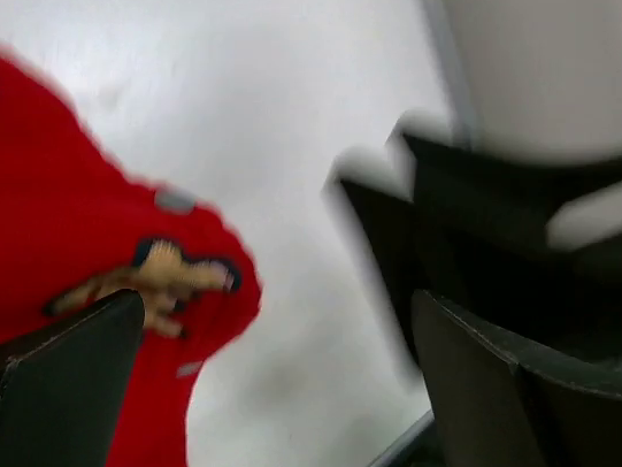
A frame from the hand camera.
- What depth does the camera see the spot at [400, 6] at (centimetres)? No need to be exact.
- About 48 centimetres
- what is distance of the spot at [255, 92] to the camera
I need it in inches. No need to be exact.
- About 15 inches
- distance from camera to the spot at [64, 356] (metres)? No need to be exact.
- About 0.10 metres
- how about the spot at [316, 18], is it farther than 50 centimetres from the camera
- No
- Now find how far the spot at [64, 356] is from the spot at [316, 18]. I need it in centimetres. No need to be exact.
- About 39 centimetres
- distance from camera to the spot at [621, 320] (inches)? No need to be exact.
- About 5 inches
